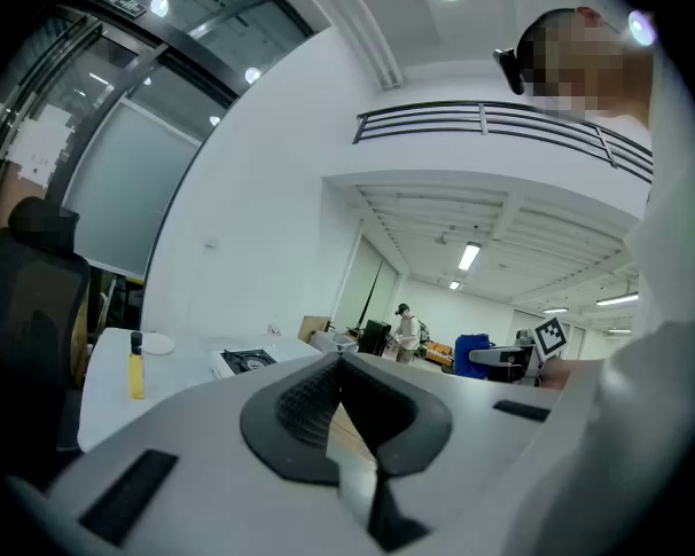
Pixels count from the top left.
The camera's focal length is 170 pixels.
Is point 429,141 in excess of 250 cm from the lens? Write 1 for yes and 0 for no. 0
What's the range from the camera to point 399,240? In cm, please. 376.7 cm
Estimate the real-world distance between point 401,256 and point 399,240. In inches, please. 43.3 in
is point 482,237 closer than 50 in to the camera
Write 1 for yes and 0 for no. 0
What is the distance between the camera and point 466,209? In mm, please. 1865 mm
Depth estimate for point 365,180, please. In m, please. 1.703 m
